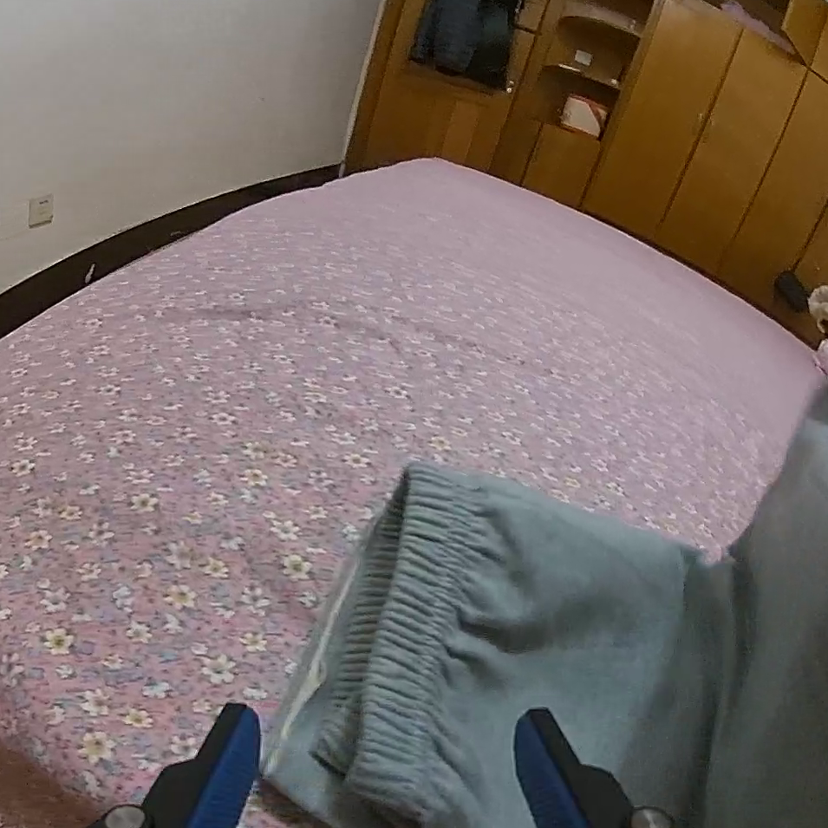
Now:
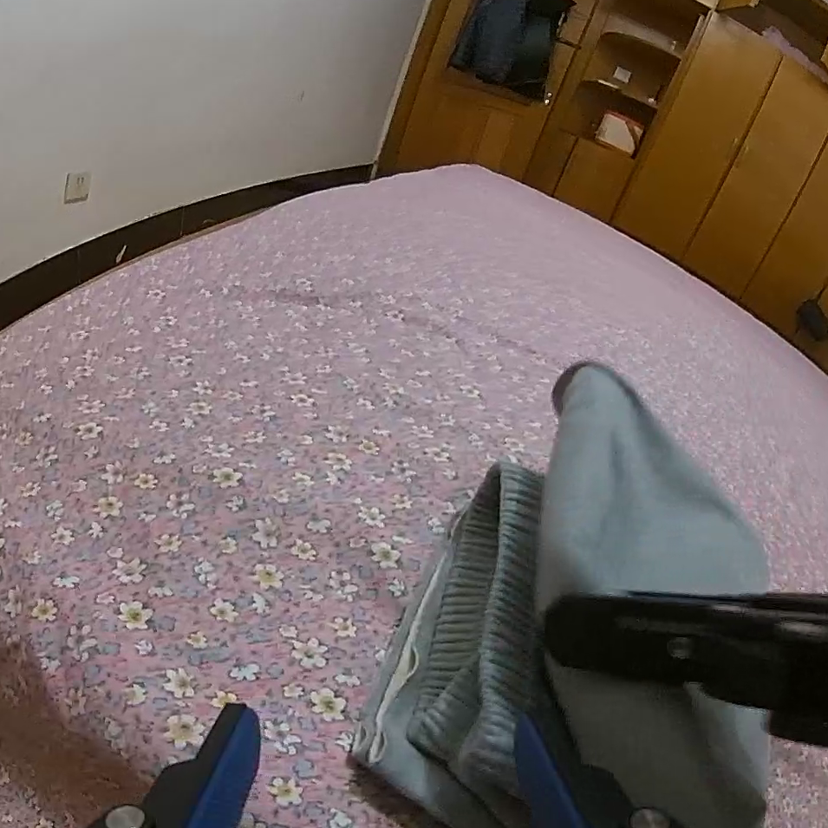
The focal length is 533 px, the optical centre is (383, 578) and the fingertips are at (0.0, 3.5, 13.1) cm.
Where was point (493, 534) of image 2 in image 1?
[397, 542]
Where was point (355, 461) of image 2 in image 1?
[272, 475]
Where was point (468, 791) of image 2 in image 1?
[367, 801]
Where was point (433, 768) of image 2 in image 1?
[334, 781]
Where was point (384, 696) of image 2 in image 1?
[291, 708]
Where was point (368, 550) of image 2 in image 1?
[280, 564]
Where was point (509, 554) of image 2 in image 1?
[406, 566]
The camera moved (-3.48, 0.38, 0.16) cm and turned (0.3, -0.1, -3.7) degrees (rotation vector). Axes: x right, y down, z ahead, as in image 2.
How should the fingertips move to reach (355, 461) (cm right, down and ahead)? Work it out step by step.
Same point in image 1: (272, 475)
Lens distortion: small
With the camera's turn undone = (272, 475) rotated by (-0.3, 0.1, 3.7) degrees = (280, 471)
Shift in x = 280 - 355 = -75 px
Pixels from centre = 280 - 383 = -103 px
Depth = (focal length * move right - pixels from centre * move ahead) / shift = (533 * (-3.48) - (-103) * 0.16) / (-75) = (-1854.84 - (-16.48)) / (-75) = -1838.36 / (-75) = 24.5 cm
Right of the camera = (x - centre x) * depth / focal length = (355 - 383) * 24.5 / 533 = -1.3 cm
Down from the camera = (y - centre y) * depth / focal length = (461 - 578) * 24.5 / 533 = -5.4 cm
From the fingertips = (right, down, depth) - fingertips = (-1.3, -5.4, 24.5) - (0.0, 3.5, 13.1) = (-1.3, -8.9, 11.4) cm
Would closing now pinch that exact spot? no
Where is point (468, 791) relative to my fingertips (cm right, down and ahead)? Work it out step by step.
Same point in image 1: (367, 801)
Lens distortion: small
With the camera's turn undone = (367, 801) rotated by (-0.3, 0.1, 3.7) degrees = (353, 803)
Shift in x = 353 - 468 = -115 px
Pixels from centre = 353 - 383 = -30 px
Depth = (focal length * move right - pixels from centre * move ahead) / shift = (533 * (-3.48) - (-30) * 0.16) / (-115) = (-1854.84 - (-4.8)) / (-115) = -1850.04 / (-115) = 16.1 cm
Right of the camera: about 2.8 cm
Down from the camera: about 6.9 cm
From the fingertips = (right, down, depth) - fingertips = (2.8, 6.9, 16.1) - (0.0, 3.5, 13.1) = (2.8, 3.4, 3.0) cm
Would closing now pinch that exact spot? no
